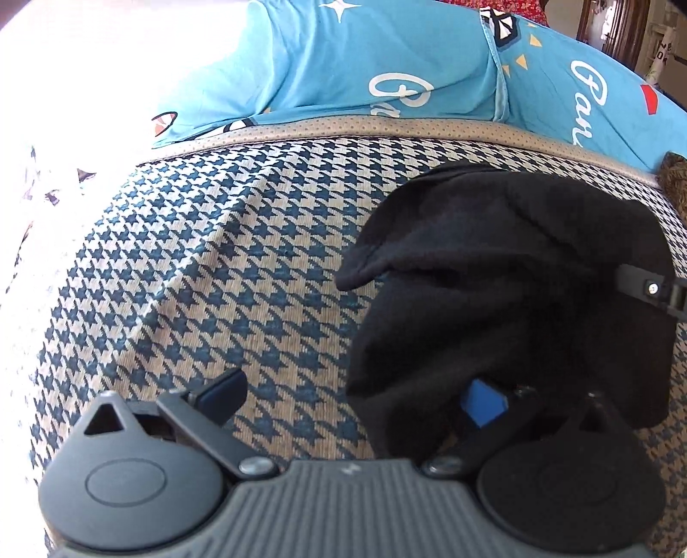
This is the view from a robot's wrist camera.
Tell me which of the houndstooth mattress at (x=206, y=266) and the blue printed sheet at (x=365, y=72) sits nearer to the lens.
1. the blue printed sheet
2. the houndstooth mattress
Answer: 2. the houndstooth mattress
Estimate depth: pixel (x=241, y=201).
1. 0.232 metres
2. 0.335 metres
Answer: 1. 0.232 metres
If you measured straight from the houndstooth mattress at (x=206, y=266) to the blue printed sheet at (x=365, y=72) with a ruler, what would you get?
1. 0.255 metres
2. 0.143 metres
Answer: 1. 0.255 metres
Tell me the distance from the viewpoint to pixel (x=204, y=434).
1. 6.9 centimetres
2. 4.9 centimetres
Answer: 1. 6.9 centimetres
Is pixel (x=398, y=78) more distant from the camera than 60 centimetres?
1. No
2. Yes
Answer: 1. No
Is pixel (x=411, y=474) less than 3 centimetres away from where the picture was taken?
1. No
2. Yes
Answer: 1. No
